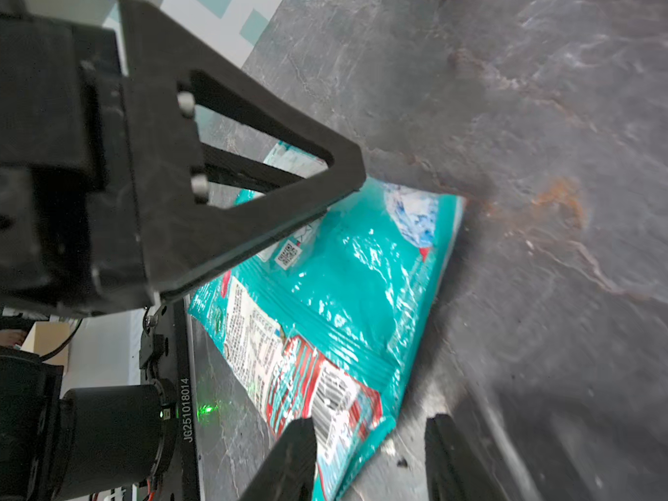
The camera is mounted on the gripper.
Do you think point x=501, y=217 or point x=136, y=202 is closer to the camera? It's point x=136, y=202.
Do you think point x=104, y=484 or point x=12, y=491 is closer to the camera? It's point x=12, y=491.
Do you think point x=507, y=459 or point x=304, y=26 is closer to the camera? It's point x=507, y=459.
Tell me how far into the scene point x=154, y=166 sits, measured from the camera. It's 3.2 inches away.
